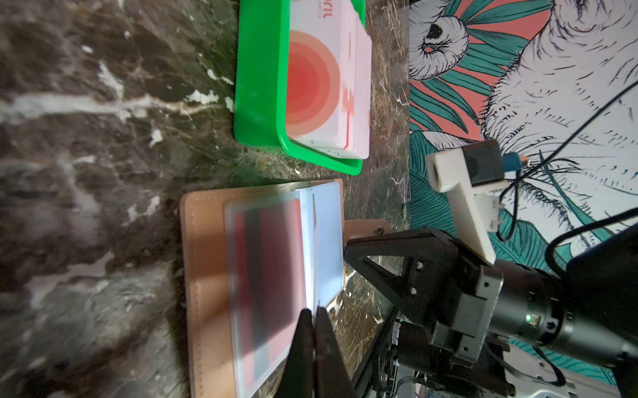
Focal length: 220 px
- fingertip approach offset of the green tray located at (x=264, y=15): 0.062 metres.
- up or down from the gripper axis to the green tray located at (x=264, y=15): Up.
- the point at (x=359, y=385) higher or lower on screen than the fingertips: Lower.
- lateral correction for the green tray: Left.
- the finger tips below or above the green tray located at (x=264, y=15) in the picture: Below.
